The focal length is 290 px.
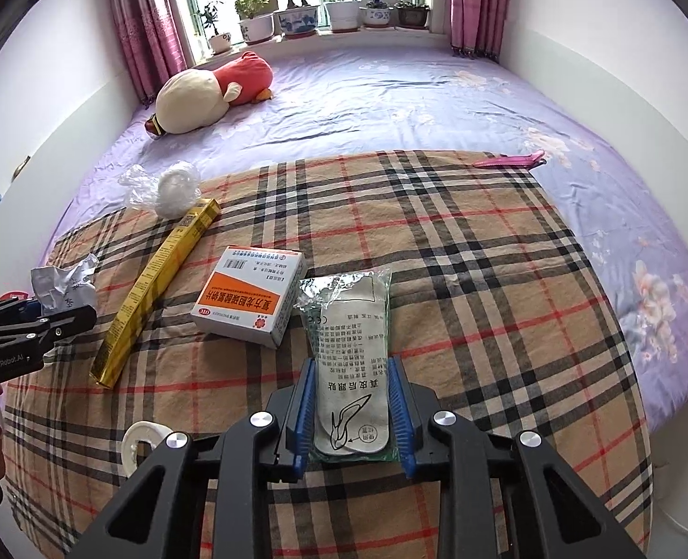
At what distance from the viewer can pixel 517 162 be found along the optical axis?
0.724 ft

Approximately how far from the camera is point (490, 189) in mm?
197

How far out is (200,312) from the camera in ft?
0.447

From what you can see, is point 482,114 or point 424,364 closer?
point 424,364

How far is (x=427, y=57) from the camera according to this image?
3.811 feet

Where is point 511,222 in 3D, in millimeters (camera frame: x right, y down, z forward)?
(117, -42, 175)

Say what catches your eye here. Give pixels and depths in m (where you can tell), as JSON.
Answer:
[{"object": "pink clip", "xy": [510, 160], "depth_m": 0.222}, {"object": "long yellow box", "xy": [155, 284], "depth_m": 0.161}, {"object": "paper", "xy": [64, 284]}, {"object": "white tape roll", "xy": [139, 443], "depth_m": 0.104}, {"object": "printed grey insole card", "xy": [351, 321], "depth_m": 0.125}]

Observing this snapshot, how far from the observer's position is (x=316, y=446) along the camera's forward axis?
0.095 meters

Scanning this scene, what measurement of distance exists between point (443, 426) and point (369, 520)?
66 millimetres

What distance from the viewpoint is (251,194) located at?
0.217m

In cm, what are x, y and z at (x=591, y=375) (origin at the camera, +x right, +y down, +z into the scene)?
(13.7, 5.2, 10.8)

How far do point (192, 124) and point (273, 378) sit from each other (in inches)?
43.99

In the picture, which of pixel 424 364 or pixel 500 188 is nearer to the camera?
pixel 424 364

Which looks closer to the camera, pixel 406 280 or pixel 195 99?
pixel 406 280

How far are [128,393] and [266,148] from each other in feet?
2.442

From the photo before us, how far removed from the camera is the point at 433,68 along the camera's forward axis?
3.543 feet

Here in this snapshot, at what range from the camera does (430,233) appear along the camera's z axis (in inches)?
6.87

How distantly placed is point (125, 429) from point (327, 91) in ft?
3.832
